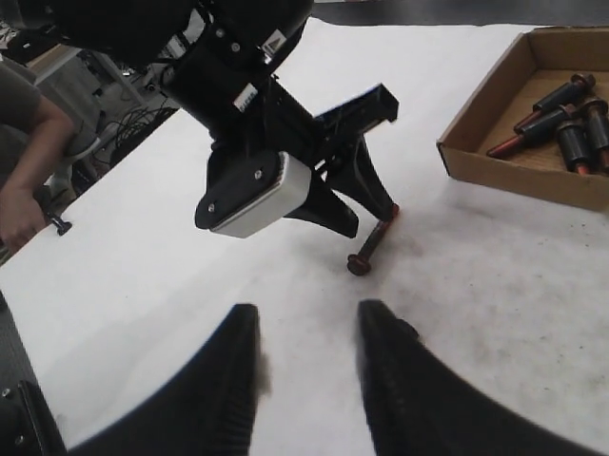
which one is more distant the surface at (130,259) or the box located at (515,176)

surface at (130,259)

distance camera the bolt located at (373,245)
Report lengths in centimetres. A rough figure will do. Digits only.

39

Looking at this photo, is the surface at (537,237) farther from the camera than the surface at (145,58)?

Yes

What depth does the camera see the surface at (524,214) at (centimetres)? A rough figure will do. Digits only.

35

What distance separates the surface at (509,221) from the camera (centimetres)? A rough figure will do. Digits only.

35

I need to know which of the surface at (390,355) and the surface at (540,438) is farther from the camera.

surface at (390,355)

